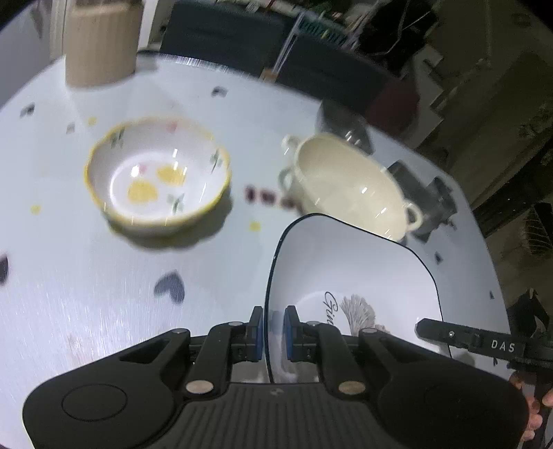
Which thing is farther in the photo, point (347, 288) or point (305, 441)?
point (347, 288)

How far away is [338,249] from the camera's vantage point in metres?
0.198

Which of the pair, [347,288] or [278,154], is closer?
[347,288]

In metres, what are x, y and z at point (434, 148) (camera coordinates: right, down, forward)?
(1.825, -1.197, 2.400)

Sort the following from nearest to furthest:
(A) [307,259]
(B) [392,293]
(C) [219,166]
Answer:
(A) [307,259] < (B) [392,293] < (C) [219,166]

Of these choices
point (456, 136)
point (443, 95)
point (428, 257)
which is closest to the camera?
point (428, 257)

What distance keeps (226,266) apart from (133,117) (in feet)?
0.877

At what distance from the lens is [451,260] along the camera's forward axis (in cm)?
44.8

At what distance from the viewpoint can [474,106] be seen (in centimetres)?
172.6

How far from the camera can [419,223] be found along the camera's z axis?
0.320 meters

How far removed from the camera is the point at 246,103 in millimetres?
413

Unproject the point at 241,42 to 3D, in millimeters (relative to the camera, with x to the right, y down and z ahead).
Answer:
(-115, -702, 647)

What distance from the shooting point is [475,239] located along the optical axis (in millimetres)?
567

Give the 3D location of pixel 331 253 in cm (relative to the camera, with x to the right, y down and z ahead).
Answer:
(4.3, 0.1, 19.6)

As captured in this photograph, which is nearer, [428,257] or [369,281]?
[369,281]

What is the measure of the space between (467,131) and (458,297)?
108.83 inches

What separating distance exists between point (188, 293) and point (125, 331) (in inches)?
2.76

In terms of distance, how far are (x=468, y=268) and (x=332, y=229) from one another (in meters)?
0.490

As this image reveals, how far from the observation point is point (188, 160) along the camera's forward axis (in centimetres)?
27.6

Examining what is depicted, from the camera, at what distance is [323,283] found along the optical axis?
194 millimetres

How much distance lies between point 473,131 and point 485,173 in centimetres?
53.9

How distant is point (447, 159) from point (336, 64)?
8.085 ft

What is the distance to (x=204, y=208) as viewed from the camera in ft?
0.709
